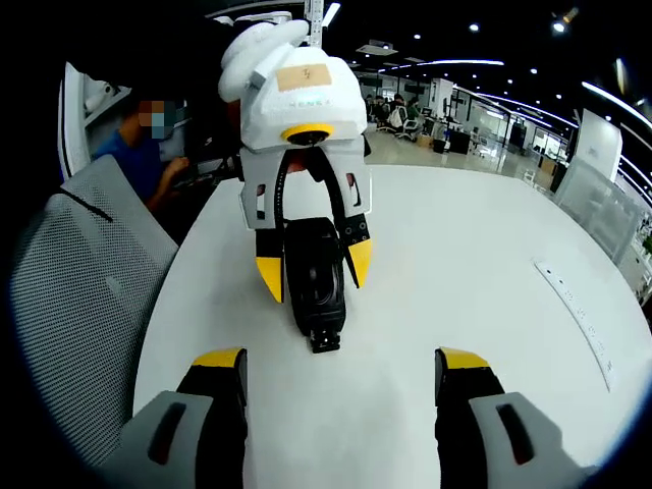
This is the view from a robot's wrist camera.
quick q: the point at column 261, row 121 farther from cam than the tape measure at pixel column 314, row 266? No.
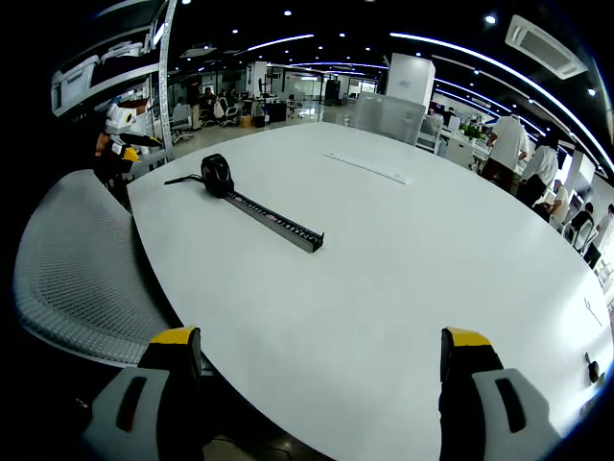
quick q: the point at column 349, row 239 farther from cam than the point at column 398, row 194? No.
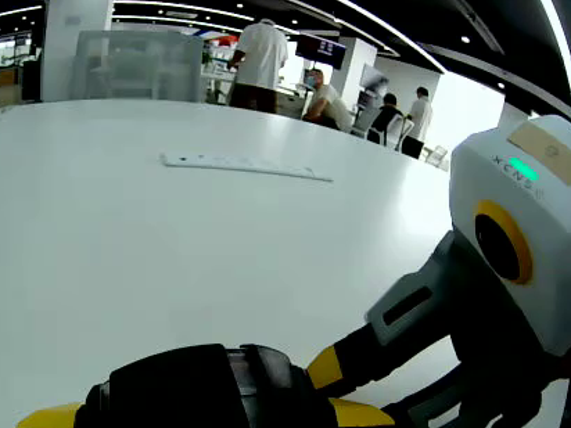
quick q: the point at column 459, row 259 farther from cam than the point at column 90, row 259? No.
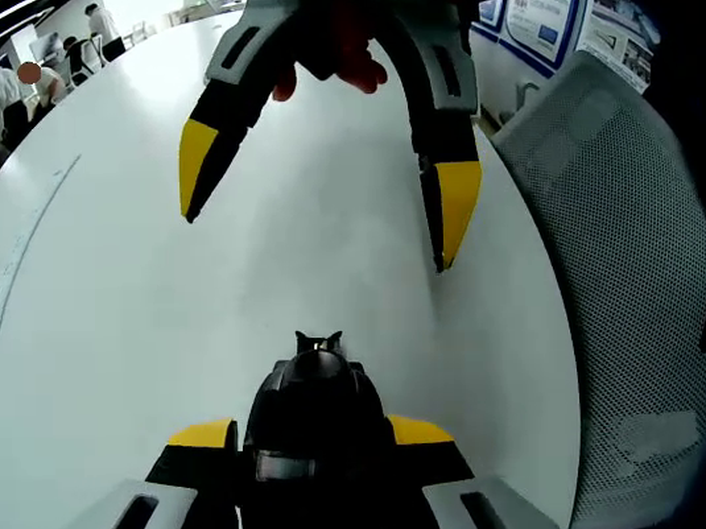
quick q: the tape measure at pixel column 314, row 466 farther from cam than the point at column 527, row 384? No.
